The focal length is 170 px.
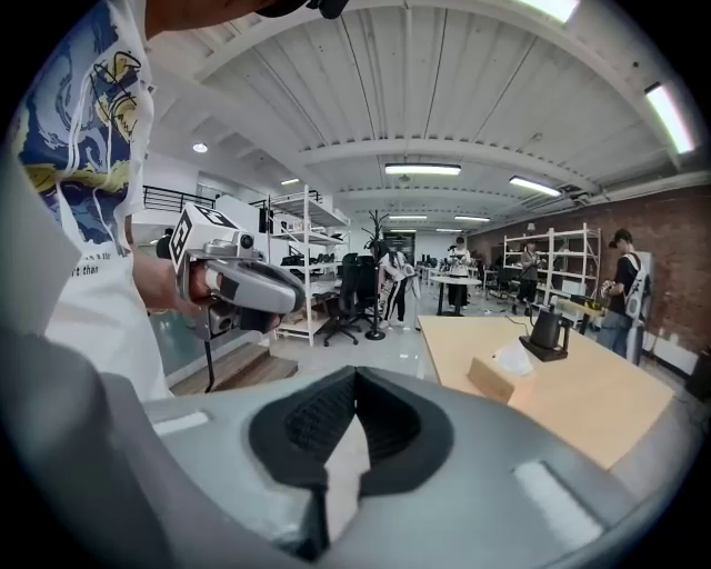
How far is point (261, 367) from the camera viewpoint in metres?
1.38

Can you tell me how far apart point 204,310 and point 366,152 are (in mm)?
2782

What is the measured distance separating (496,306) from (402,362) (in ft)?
11.93

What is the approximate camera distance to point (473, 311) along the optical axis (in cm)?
330.4

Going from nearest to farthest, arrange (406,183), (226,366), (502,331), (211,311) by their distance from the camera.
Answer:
(211,311) → (502,331) → (226,366) → (406,183)

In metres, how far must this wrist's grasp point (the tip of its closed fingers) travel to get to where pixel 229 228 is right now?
0.21

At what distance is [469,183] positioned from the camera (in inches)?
120.46

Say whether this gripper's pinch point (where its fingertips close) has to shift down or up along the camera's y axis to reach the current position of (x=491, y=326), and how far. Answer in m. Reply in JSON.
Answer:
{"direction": "down", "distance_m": 0.193}

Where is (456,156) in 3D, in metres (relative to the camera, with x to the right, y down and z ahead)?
(1.570, -2.039, 2.071)

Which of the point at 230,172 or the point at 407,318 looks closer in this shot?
the point at 407,318

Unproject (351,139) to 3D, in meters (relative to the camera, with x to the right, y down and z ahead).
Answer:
(-0.095, -2.109, 2.008)

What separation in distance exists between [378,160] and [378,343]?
119.18 inches

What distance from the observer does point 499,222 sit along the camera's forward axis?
15.169 ft

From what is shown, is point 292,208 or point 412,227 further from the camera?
point 412,227

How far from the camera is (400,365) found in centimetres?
168.6

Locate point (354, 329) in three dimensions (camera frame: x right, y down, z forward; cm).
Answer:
(-4.9, 72.0, 254.3)

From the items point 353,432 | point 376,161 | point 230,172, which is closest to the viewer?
point 353,432

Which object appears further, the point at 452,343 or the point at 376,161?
the point at 376,161

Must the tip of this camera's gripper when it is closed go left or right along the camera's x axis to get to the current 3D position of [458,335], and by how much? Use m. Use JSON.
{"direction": "right", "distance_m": 0.500}

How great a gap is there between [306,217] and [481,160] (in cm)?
275.6

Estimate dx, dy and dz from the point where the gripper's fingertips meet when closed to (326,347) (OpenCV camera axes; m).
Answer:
(-0.398, 0.758, 1.911)

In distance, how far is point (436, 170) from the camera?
2156mm

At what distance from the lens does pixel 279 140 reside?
173.6 centimetres

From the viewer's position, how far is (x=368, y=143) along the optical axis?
80.03 inches

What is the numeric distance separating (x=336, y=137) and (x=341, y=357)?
295.8 cm

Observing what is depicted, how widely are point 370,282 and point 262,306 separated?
232.7cm

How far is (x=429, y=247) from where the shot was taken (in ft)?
18.22
